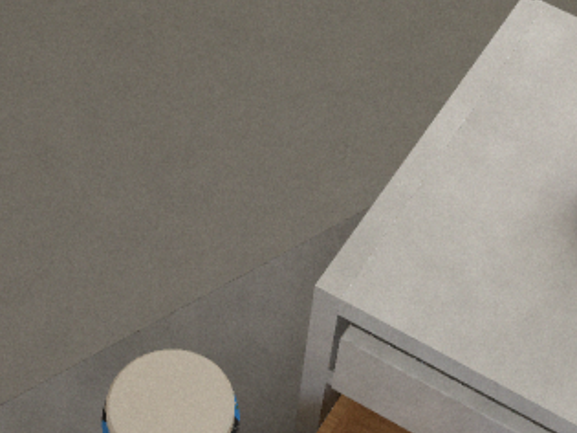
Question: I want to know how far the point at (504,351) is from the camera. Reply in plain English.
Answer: It's about 728 mm away.

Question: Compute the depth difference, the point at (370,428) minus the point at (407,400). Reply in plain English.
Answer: By about 120 mm.

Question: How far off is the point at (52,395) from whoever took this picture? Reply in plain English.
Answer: Looks like 905 mm.

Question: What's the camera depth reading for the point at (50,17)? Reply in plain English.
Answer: It's 2058 mm away.

